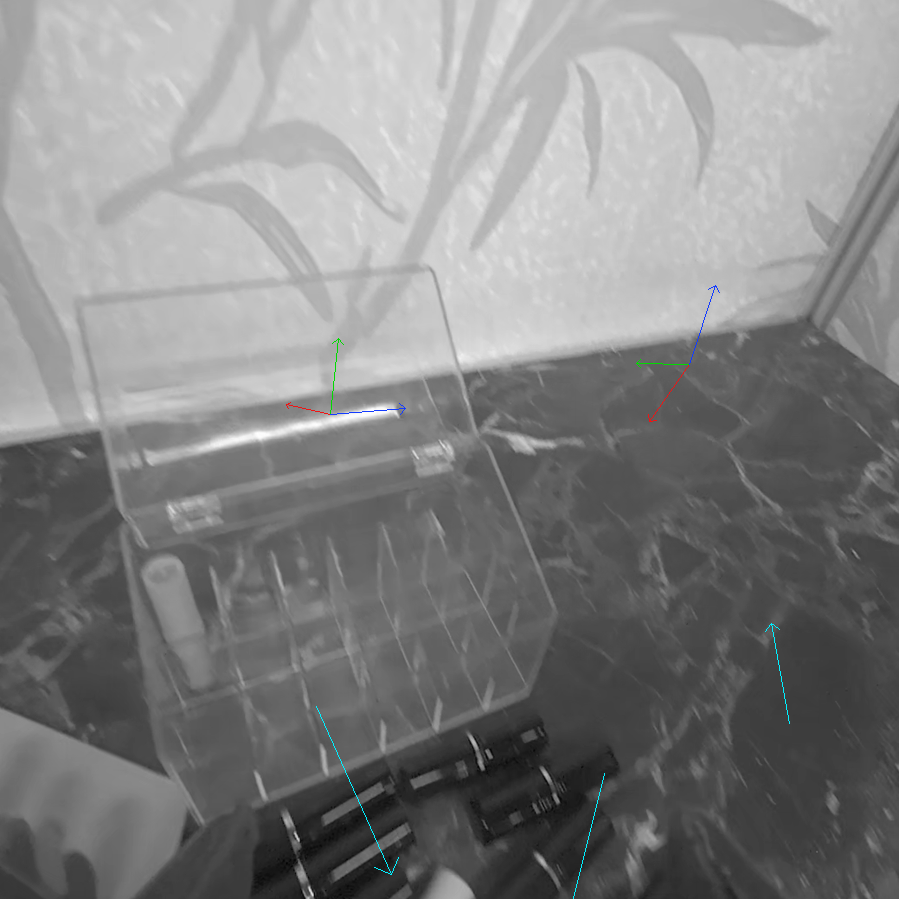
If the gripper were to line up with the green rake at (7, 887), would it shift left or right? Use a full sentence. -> From the hand's current position, the green rake at (7, 887) is to the left.
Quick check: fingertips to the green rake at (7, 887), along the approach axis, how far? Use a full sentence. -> The forward offset of the green rake at (7, 887) from the gripper's fingertips along the gripper's pointing direction is 8.1 centimeters.
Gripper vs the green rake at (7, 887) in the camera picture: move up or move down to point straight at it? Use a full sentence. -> Going by the hand-eye camera, the hand must shift toward the green rake at (7, 887) down.
